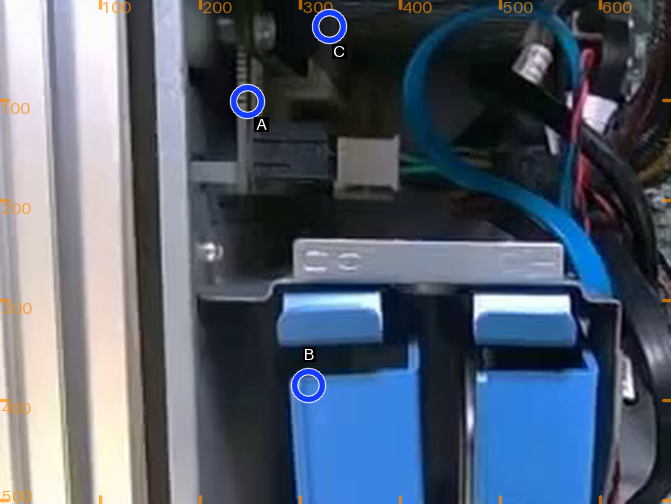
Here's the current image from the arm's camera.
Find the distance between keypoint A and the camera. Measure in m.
Around 0.17 meters.
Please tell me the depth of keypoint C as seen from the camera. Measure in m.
Around 0.20 meters.
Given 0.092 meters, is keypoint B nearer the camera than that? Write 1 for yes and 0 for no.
0
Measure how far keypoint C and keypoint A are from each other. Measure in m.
Around 0.04 meters.
